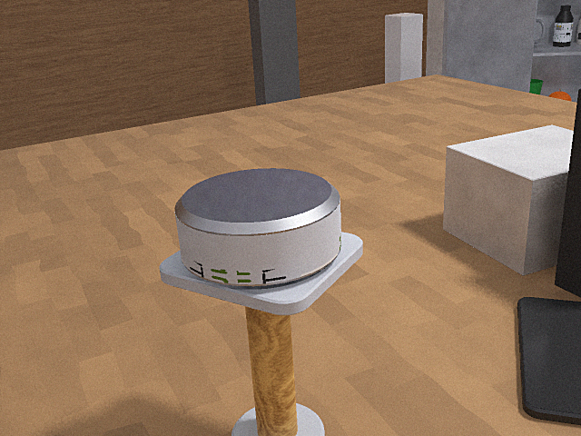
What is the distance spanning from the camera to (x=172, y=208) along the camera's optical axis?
75.7 centimetres

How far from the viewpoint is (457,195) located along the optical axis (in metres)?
0.620

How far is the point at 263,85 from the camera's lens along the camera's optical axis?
9.335 feet

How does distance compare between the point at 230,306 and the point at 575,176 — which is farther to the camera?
the point at 230,306

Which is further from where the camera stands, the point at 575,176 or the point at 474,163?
the point at 474,163

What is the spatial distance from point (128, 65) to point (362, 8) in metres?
1.644

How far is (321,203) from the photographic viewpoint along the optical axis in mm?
303

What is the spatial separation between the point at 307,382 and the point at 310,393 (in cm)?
1.2

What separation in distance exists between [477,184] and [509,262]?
0.256 ft

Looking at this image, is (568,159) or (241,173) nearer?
(241,173)

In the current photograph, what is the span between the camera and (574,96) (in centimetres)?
212.5

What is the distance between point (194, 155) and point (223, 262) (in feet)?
2.228

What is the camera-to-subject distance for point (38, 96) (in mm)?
3047

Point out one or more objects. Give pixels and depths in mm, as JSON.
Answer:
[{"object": "box", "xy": [509, 195], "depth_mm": 551}]

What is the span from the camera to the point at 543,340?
1.490 feet

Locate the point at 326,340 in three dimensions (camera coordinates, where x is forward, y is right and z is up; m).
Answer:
(0.484, 0.028, -0.095)

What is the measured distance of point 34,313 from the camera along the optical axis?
0.546 meters

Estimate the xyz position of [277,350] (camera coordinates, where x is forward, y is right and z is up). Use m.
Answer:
(0.348, -0.007, -0.074)
